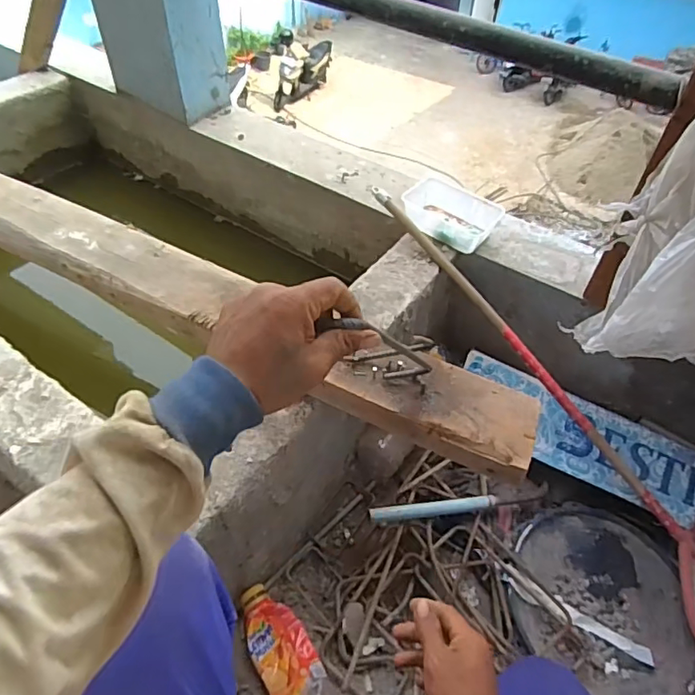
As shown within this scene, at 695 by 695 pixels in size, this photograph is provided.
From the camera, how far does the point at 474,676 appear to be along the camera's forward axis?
1.661 feet

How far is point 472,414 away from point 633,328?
0.696 feet

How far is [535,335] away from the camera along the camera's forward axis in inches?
38.79

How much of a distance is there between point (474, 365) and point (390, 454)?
0.751 ft

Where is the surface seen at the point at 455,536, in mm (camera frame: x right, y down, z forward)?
(179, 306, 890)

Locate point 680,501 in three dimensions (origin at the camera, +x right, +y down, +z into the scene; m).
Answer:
(0.552, 0.252, 0.879)

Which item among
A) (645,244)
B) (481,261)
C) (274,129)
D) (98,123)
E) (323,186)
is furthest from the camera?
(98,123)

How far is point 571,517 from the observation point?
91.9cm

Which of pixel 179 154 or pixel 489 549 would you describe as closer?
pixel 489 549

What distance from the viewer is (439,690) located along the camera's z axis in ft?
1.644

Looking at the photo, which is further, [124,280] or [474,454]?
[124,280]

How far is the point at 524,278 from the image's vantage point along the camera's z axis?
918mm

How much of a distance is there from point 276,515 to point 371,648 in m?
0.238

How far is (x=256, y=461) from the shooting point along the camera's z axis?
0.682 meters

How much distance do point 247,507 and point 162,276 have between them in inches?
14.16

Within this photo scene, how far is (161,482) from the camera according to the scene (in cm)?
33.5

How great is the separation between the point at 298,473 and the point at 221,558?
152 millimetres

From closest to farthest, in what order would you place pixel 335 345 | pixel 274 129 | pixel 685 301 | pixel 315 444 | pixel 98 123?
pixel 335 345, pixel 685 301, pixel 315 444, pixel 274 129, pixel 98 123

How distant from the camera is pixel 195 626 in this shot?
496 millimetres

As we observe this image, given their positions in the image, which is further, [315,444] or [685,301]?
[315,444]

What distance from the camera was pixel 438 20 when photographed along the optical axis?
2.531 ft

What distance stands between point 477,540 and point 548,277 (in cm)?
44.9

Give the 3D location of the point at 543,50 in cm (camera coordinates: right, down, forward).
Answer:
(27.6, -41.7, 71.3)
